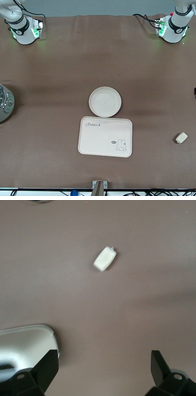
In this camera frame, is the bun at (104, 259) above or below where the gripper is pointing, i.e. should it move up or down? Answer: up
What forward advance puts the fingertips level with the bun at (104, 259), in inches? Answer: 11
